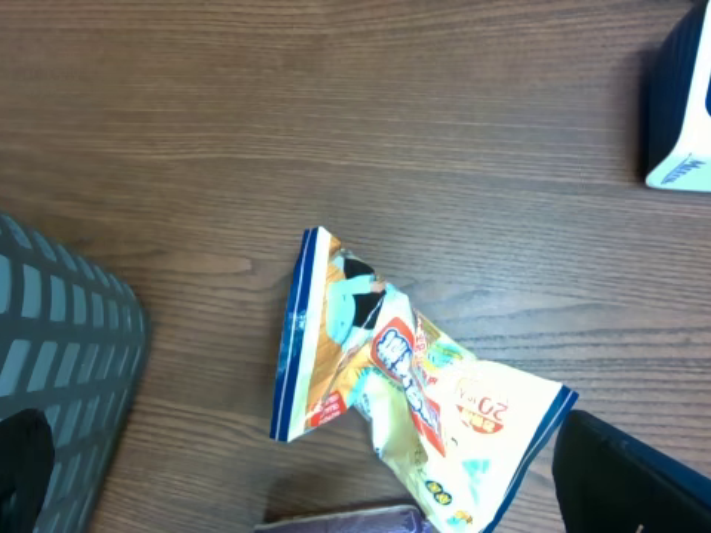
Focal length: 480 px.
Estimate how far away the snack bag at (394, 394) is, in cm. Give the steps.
Physical size ≈ 18.1 cm
Endpoints: (285, 325), (522, 476)
Size in the image = √((522 − 285)² + (476 − 325)²) = 281 px
Distance = focal length × physical size / size in the image = 480 × 18.1 / 281 = 30.9 cm
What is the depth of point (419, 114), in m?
0.401
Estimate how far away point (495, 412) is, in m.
0.314
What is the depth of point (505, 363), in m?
0.356
